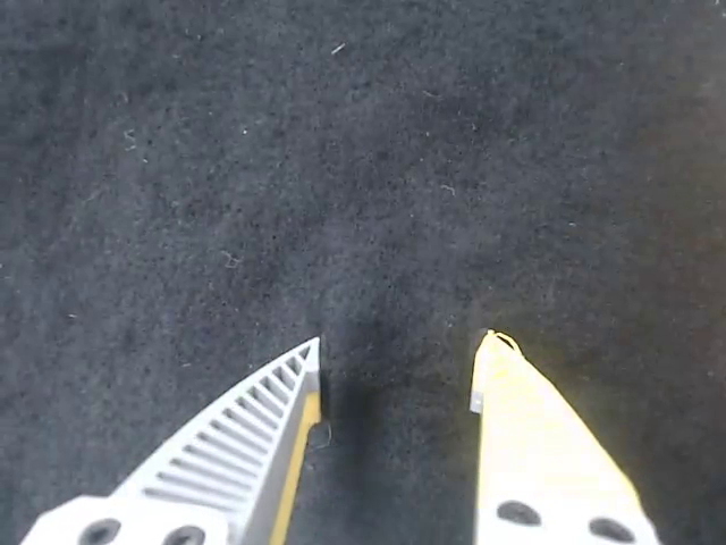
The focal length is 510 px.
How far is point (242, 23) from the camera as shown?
0.489 ft

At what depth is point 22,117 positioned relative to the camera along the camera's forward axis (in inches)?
5.91

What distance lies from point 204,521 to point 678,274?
124 millimetres

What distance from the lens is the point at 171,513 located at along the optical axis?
0.235 ft

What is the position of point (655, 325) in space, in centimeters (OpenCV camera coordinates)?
(7.7, 1.5, 13.1)

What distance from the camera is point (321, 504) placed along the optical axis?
13.1 centimetres

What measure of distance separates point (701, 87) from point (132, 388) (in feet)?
0.561

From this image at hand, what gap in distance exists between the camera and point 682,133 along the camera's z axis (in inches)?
5.35

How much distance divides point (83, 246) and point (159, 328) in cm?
3.2

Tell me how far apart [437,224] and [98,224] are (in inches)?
3.68

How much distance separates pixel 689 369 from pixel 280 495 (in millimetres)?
105

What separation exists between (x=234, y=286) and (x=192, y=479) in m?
0.064

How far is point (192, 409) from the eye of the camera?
0.137 metres

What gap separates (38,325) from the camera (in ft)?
0.466

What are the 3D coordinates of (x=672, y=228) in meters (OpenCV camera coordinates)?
(0.082, -0.010, 0.133)

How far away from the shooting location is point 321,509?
0.131 m

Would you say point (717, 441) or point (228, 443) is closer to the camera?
point (228, 443)

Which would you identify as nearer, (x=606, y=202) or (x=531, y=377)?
(x=531, y=377)

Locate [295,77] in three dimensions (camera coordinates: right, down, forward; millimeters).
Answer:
(-16, -53, 146)

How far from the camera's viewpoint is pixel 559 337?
13.2 cm
